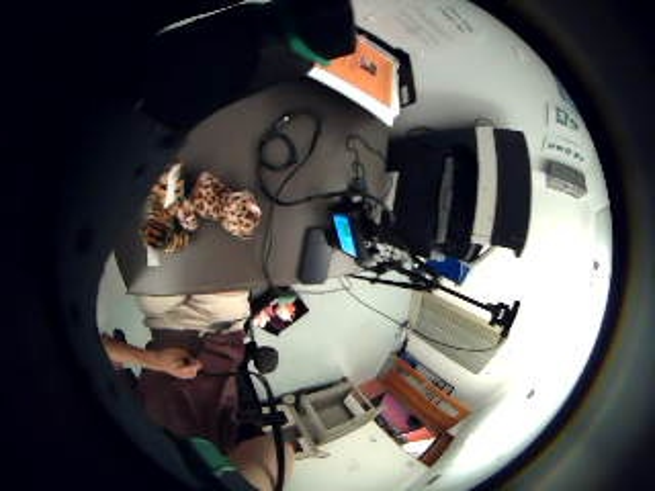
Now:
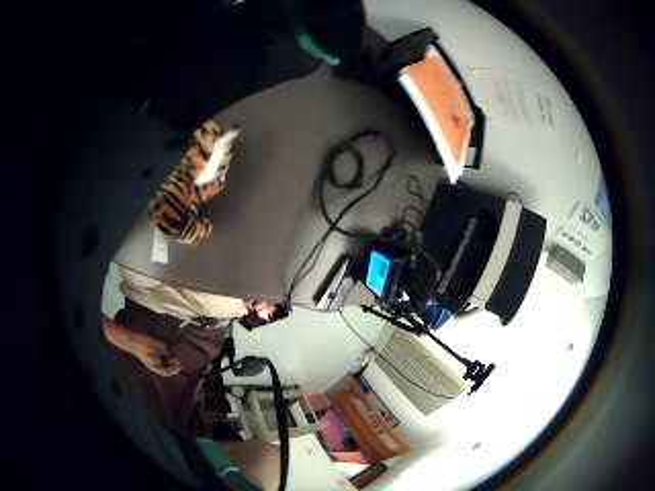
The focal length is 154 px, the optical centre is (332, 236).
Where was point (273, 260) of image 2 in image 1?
[243, 249]
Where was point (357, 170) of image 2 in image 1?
[289, 150]
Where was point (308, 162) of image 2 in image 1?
[242, 161]
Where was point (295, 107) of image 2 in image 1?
[218, 125]
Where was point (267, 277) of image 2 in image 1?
[244, 265]
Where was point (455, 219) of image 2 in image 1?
[431, 165]
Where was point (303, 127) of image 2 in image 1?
[229, 137]
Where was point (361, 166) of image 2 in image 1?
[291, 145]
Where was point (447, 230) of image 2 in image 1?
[426, 178]
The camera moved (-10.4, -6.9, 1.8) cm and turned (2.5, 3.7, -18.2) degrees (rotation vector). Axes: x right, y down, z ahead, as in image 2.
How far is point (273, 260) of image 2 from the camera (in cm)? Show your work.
Match in image 1: (243, 249)
Lens distortion: too large to triangulate
Depth ≈ 27.8 cm
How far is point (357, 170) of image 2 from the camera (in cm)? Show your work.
Match in image 1: (289, 150)
Lens distortion: too large to triangulate
Depth ≈ 29.5 cm
